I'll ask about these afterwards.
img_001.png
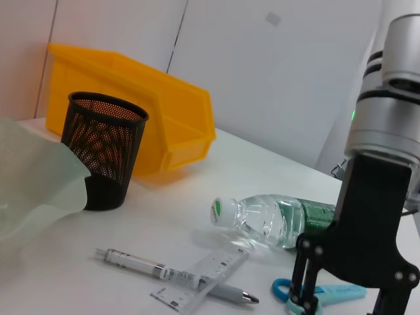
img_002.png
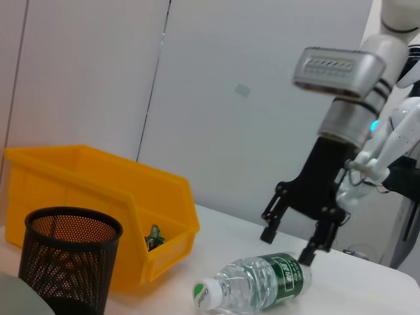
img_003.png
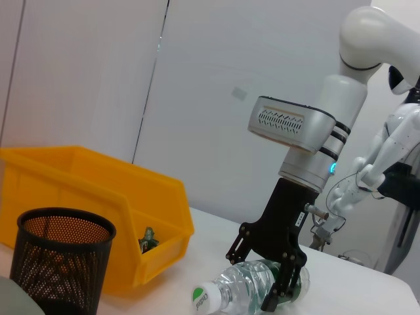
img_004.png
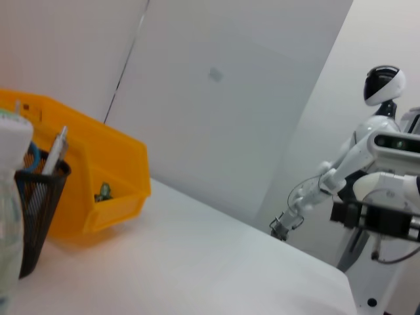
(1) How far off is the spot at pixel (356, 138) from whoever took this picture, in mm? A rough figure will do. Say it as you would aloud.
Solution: two thousand thirty-six millimetres
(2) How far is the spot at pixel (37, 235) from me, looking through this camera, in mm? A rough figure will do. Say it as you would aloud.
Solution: three hundred sixty-eight millimetres
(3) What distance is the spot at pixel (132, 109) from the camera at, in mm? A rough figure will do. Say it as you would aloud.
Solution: nine hundred seventeen millimetres
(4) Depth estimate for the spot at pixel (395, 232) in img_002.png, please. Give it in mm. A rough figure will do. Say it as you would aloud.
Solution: two thousand one hundred ninety-five millimetres
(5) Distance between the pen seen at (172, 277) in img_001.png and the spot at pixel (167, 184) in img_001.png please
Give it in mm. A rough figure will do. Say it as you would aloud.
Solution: two hundred nine millimetres
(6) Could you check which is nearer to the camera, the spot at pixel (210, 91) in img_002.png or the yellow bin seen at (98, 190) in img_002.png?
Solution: the yellow bin seen at (98, 190) in img_002.png
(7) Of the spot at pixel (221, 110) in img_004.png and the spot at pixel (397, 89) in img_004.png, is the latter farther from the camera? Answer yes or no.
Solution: yes
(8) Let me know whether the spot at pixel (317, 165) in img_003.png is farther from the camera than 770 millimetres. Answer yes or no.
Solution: no
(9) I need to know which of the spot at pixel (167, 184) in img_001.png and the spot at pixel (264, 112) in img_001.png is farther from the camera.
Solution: the spot at pixel (264, 112) in img_001.png
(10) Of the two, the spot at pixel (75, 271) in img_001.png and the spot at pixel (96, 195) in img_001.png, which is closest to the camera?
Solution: the spot at pixel (75, 271) in img_001.png
